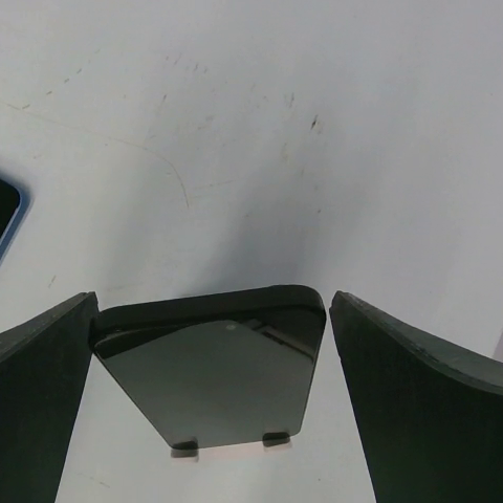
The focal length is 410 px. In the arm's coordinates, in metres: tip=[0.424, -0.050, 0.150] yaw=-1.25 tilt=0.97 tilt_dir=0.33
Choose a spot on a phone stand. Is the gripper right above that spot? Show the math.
Phone stand: pixel (266, 440)
Where the gripper would land: (213, 300)
Gap right in the picture ≈ 0.026 m
Gap up in the picture ≈ -0.079 m
Picture right, in the arm's axes = (cos(yaw), sin(yaw)) = (cos(-1.25), sin(-1.25)) = (0.315, -0.949)
Picture up, in the arm's axes = (-sin(yaw), cos(yaw)) = (0.949, 0.315)
Move = gap right × picture right + gap up × picture up = 0.026 × (0.315, -0.949) + (-0.079) × (0.949, 0.315) = (-0.067, -0.050) m
Target = tip + move = (0.424, -0.050) + (-0.067, -0.050) = (0.357, -0.100) m
Length of the move = √((-0.067)² + (-0.050)²) = 0.084 m
Lined up (within 0.02 m)? 0.084 ≥ 0.02, so no
